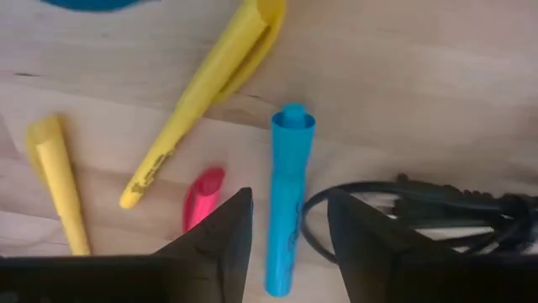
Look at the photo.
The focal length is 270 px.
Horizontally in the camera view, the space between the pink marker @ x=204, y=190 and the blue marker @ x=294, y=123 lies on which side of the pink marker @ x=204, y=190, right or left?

right

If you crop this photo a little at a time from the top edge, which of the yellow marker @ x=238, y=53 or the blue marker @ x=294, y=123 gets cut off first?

the yellow marker

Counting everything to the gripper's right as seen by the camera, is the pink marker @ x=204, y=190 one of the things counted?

no

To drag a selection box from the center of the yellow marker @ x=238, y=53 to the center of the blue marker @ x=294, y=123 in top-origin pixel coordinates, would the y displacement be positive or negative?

positive

